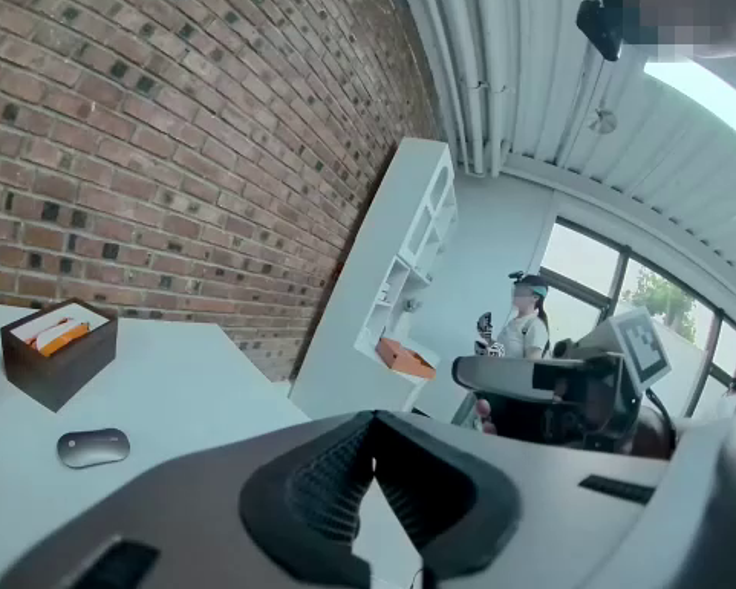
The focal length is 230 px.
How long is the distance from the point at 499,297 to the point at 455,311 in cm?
45.4

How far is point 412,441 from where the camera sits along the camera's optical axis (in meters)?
0.077

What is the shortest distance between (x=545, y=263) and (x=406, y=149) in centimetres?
184.6

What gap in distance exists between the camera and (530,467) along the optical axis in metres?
0.051

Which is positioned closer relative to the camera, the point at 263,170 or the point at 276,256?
the point at 263,170

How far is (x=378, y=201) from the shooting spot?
1.189 meters

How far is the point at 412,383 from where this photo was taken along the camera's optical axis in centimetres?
99.3

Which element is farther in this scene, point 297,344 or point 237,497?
point 297,344

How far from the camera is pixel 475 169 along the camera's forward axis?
208.2cm

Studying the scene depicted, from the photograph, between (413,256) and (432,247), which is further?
(432,247)

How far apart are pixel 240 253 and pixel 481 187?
2420 mm

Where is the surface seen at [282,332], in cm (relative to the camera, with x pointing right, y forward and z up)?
(-43.4, 112.1, -19.3)

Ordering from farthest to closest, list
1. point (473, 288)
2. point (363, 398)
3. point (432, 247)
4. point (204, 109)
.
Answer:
point (473, 288) > point (432, 247) > point (363, 398) > point (204, 109)

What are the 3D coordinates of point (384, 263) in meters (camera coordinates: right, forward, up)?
(0.083, 1.128, 0.152)

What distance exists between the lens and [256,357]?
1.027 meters

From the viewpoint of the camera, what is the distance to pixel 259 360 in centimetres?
104.8

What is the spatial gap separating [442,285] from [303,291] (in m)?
1.567

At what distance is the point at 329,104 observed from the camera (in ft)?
2.576

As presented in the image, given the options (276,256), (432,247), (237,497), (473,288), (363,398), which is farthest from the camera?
(473,288)

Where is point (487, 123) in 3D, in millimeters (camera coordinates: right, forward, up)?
(1016, 1589, 1484)

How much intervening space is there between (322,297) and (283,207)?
0.575 metres

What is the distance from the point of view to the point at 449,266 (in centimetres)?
226.4

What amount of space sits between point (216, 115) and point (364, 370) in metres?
1.152
